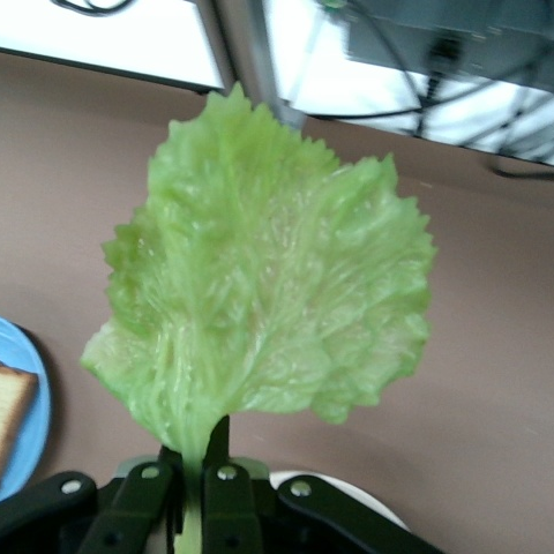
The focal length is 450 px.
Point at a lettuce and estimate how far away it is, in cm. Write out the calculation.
Position in the image: (268, 291)
Opposite edges: (180, 451), (338, 162)
Size in pixels = sqrt((338 - 180)**2 + (451 - 162)**2) = 329 px
Real size ~ 9.9 cm
Distance = focal length * real size / size in pixels = 450 * 9.9 / 329 = 13.5 cm
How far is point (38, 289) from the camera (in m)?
0.455
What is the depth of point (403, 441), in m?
0.359
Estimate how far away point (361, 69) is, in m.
0.446
